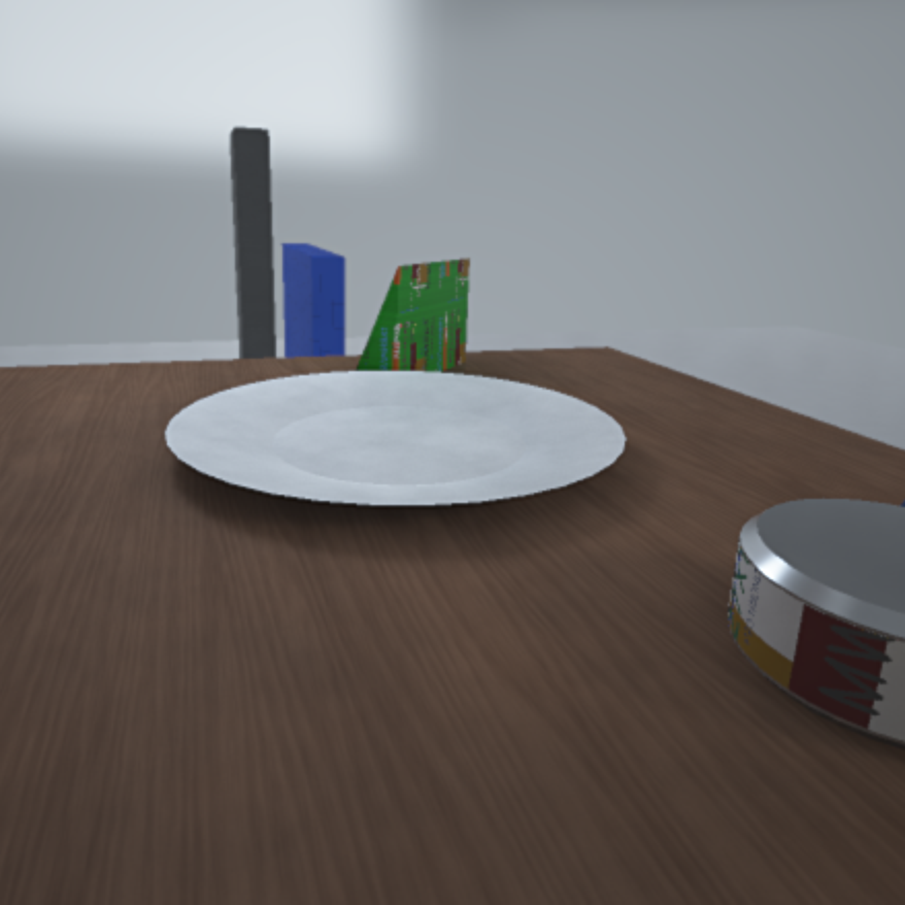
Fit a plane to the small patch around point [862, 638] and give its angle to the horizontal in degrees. 89
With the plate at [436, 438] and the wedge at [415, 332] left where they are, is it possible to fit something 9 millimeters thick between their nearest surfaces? nope
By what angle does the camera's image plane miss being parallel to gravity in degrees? 19
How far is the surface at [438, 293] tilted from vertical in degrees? 0
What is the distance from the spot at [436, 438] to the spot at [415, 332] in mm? 145
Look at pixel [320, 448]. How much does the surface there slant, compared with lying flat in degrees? 0
